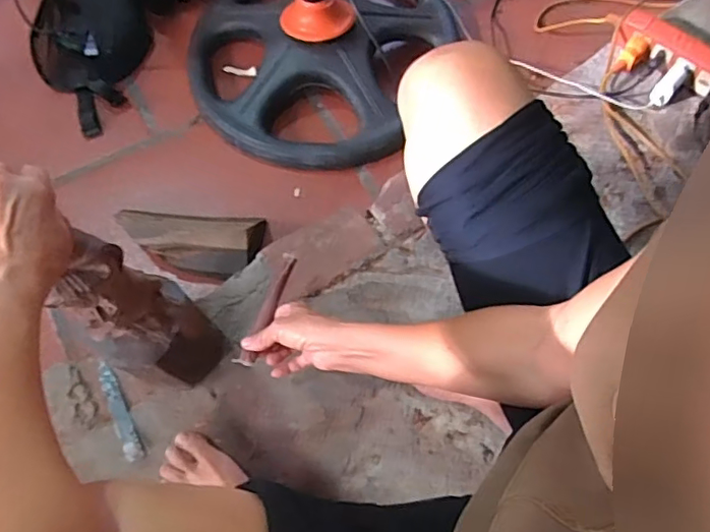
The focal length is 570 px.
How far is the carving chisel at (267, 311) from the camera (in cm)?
64.7
